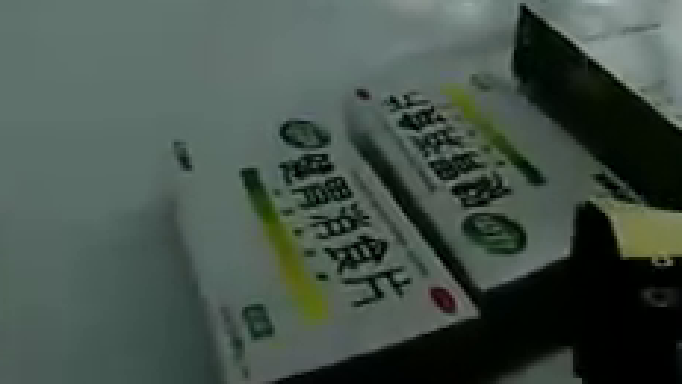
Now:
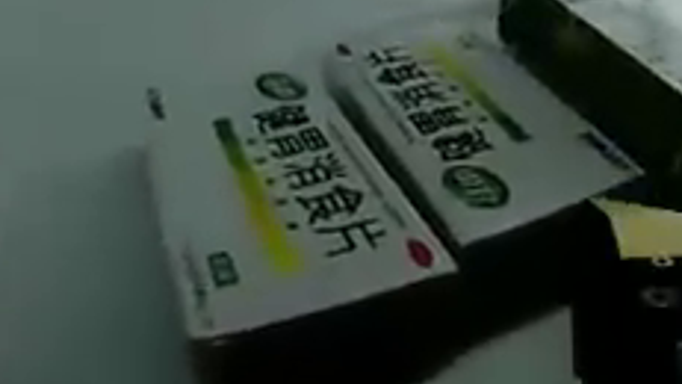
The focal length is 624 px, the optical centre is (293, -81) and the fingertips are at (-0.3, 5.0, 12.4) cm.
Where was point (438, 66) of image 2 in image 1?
[455, 110]
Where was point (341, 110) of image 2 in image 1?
[363, 158]
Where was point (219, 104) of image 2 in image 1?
[245, 154]
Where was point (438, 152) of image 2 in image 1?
[458, 199]
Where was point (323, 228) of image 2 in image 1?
[351, 277]
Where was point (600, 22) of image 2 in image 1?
[612, 63]
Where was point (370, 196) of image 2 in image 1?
[395, 245]
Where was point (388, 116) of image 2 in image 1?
[409, 163]
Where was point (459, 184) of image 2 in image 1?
[478, 231]
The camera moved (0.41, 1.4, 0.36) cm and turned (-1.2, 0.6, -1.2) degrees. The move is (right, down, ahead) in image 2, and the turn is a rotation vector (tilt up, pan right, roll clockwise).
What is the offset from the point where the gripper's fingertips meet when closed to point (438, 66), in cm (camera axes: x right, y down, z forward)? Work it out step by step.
Same point in image 1: (455, 110)
Lens distortion: too large to triangulate
Depth ≈ 21.5 cm
Right of the camera ≈ 5.2 cm
Down from the camera ≈ 5.3 cm
Offset = (right, down, depth) - fingertips = (5.2, 5.3, 21.5) - (-0.3, 5.0, 12.4) = (5.5, 0.3, 9.1) cm
Between the fingers? no
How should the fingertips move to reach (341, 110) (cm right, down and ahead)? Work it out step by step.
Same point in image 1: (363, 158)
Lens distortion: too large to triangulate
Depth ≈ 20.5 cm
Right of the camera ≈ 1.6 cm
Down from the camera ≈ 6.5 cm
Offset = (right, down, depth) - fingertips = (1.6, 6.5, 20.5) - (-0.3, 5.0, 12.4) = (1.9, 1.5, 8.1) cm
Between the fingers? no
